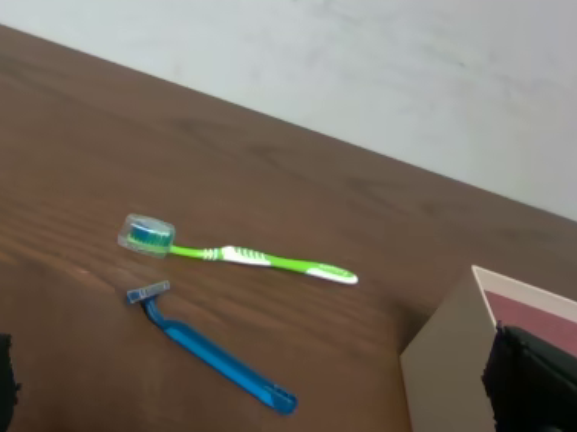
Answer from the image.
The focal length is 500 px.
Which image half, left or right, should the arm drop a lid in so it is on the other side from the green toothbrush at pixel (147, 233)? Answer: right
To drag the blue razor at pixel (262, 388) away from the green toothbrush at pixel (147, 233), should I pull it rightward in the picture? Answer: yes
